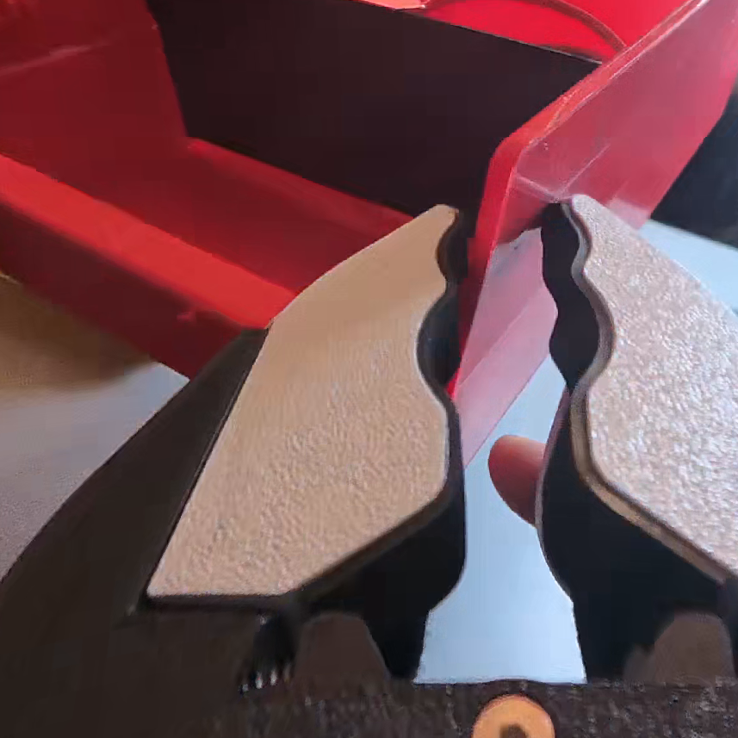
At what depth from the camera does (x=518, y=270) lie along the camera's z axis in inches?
5.23

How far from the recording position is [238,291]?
5.94 inches

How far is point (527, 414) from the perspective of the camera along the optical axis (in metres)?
0.43

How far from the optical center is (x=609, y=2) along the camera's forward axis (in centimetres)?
29.9

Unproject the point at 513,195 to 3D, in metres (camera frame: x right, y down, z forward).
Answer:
(0.025, -0.029, 0.110)

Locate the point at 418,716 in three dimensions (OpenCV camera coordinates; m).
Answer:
(0.005, 0.025, 0.056)

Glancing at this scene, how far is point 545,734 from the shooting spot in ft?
0.18

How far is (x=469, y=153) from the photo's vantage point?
0.20 meters

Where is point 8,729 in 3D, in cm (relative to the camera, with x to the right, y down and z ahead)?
(-2.6, 2.6, 6.6)

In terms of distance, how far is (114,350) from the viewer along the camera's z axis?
446mm

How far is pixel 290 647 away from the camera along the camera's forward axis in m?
0.07

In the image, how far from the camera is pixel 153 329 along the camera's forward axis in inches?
6.64
